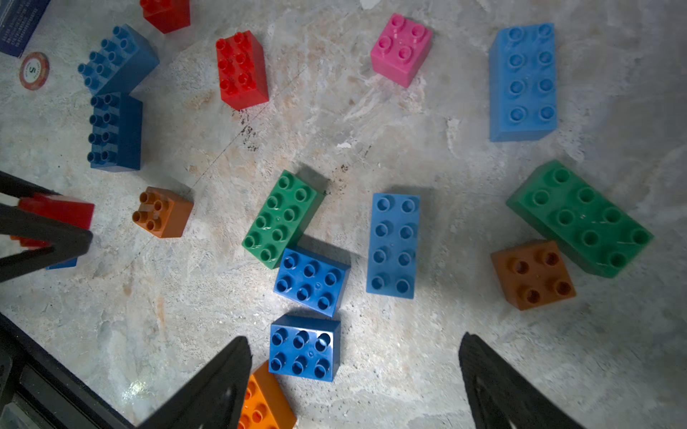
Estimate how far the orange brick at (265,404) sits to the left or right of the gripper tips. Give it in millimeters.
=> 60 millimeters to the left
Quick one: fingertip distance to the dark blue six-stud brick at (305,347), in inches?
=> 3.5 inches
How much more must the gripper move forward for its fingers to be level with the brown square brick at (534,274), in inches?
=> 2.1 inches
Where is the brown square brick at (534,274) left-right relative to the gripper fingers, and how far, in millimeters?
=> 112 millimeters to the right
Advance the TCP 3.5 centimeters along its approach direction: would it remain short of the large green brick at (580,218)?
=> yes
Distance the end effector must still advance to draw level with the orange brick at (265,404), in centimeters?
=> 3.4 centimeters
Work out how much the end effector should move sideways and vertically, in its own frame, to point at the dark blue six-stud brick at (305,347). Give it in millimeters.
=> 31 millimeters to the left and 68 millimeters down
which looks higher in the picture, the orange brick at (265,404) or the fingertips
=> the fingertips
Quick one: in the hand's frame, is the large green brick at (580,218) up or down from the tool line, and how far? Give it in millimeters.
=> 21 millimeters up
